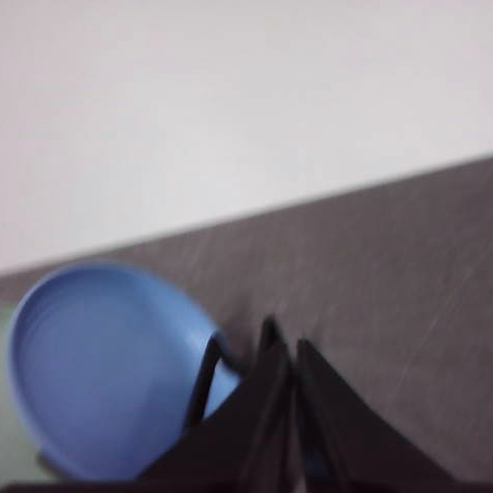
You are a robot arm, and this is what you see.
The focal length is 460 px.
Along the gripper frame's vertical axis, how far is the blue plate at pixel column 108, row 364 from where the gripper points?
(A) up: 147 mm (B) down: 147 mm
B

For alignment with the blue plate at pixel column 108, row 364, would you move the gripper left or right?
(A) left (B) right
A

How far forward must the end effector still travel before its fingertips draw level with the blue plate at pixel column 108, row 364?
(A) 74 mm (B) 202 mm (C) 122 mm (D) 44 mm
B

